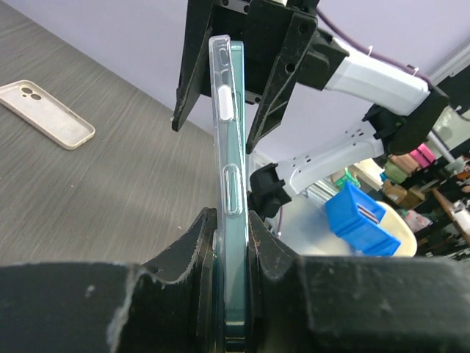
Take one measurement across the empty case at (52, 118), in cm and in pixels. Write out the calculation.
Physical size ~ 15.8 cm
Opposite edges: (6, 85), (85, 141)
Apparent size = sqrt((85 - 6)**2 + (141 - 85)**2) = 97 px
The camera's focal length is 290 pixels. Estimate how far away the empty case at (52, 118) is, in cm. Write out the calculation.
Depth = focal length * physical size / apparent size = 290 * 15.8 / 97 = 47.2 cm
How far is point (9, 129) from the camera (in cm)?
44.7
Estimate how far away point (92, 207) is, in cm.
45.2
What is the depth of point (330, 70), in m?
0.361
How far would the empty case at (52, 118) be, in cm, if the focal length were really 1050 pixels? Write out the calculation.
Depth = focal length * physical size / apparent size = 1050 * 15.8 / 97 = 171.0 cm
